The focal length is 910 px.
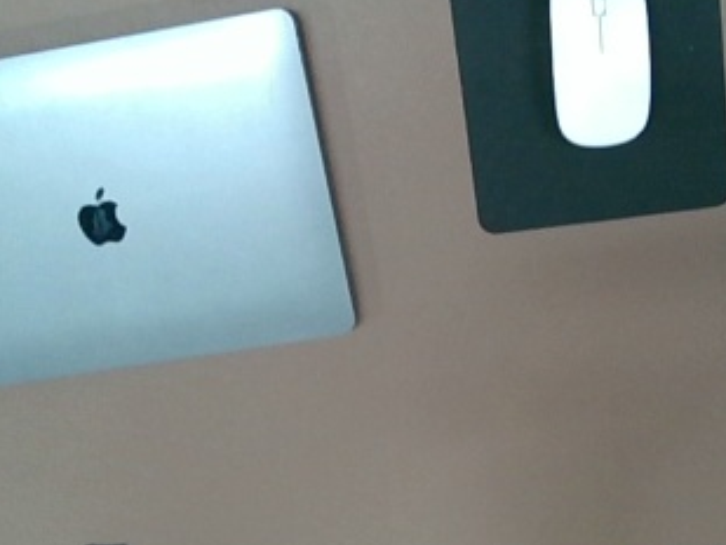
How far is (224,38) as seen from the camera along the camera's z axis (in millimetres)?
569

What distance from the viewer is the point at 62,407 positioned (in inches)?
26.02

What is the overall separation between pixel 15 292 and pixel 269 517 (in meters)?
0.234

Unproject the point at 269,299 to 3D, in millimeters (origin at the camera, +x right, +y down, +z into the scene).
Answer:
(-61, 18, 613)

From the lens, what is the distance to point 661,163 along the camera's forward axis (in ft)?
1.853

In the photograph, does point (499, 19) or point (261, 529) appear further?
point (261, 529)

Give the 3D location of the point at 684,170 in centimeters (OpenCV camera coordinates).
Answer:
(20.6, -6.5, 56.4)

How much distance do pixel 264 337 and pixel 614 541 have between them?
0.943ft

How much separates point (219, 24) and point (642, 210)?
29.1cm

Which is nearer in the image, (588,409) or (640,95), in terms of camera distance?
(640,95)

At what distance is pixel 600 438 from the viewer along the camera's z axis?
621 mm

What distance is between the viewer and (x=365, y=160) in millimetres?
588

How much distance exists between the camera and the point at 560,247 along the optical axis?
58.8cm

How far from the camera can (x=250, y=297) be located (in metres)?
0.614

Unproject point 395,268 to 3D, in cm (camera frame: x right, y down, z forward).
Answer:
(2.3, -0.2, 60.5)

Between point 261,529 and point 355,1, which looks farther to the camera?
point 261,529

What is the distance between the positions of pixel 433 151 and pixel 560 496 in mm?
260

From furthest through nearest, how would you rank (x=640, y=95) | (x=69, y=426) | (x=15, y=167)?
1. (x=69, y=426)
2. (x=15, y=167)
3. (x=640, y=95)

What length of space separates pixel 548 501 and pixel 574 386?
0.292 ft

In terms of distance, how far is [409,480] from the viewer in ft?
2.117

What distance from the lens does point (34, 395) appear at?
660 mm

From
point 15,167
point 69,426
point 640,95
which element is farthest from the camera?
point 69,426

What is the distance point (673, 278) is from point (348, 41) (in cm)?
26.0
